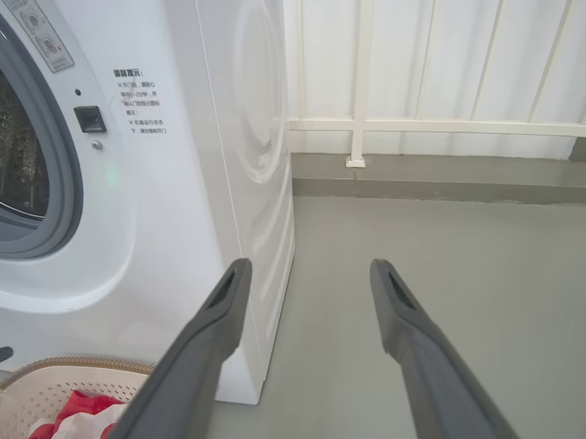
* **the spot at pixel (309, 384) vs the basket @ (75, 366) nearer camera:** The basket @ (75, 366)
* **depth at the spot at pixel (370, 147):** 45.0 inches
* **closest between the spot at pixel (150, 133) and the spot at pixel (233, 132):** The spot at pixel (150, 133)
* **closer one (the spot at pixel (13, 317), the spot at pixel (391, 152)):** The spot at pixel (13, 317)
